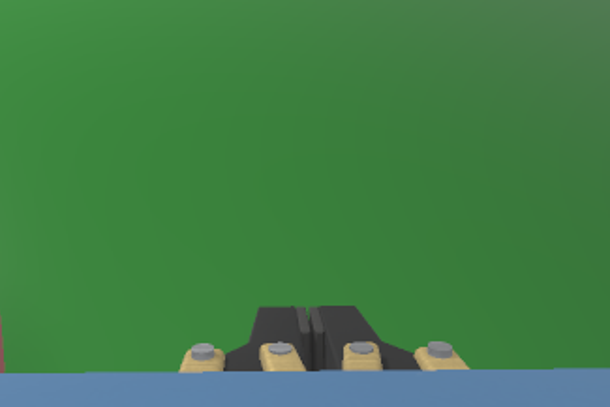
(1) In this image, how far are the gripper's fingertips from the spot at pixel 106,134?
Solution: The Euclidean distance from the gripper fingertips to the spot at pixel 106,134 is 20.2 cm.
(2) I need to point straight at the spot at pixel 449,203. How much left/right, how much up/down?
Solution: Relative to where the gripper currently aims, the spot at pixel 449,203 lies 9.4 cm to the right and 1.3 cm up.
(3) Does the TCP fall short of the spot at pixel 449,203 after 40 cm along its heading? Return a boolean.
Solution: false
